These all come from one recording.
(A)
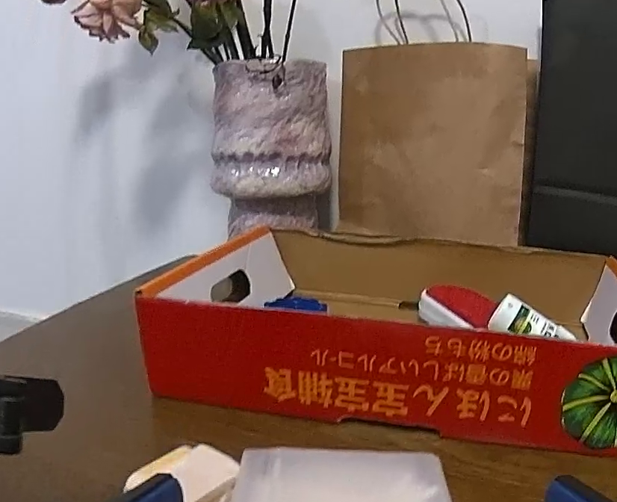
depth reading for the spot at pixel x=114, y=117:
31.1 inches
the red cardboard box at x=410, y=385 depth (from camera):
11.5 inches
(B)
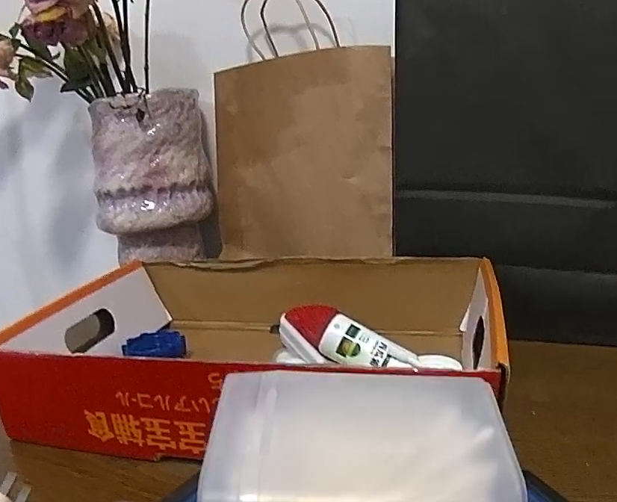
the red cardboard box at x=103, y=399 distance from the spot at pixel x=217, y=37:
18.4 inches
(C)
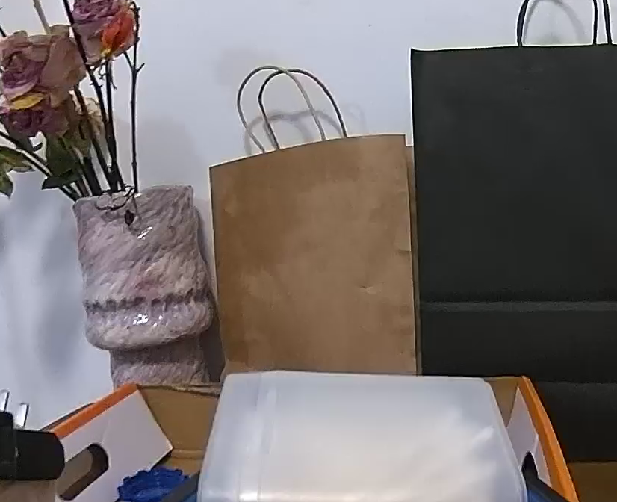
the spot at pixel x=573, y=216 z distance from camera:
14.7 inches
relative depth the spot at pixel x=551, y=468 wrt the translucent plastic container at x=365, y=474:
4.9 inches
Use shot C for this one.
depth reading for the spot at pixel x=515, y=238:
15.3 inches
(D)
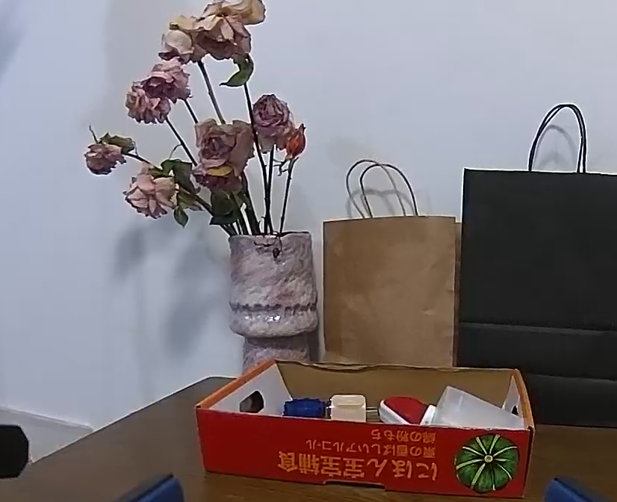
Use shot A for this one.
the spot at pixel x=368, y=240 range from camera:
20.2 inches
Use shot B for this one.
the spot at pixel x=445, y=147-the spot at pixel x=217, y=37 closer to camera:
The spot at pixel x=445, y=147
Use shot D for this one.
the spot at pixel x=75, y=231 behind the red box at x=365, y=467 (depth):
23.9 inches
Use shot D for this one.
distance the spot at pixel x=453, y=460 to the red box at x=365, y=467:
3.2 inches
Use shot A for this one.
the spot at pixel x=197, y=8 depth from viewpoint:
22.5 inches
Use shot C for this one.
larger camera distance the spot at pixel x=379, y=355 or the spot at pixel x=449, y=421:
The spot at pixel x=379, y=355
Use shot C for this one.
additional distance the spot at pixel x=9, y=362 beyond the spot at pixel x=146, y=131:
5.0 inches
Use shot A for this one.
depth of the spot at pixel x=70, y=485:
10.0 inches
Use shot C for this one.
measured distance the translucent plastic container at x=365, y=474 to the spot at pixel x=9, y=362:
31.1 inches
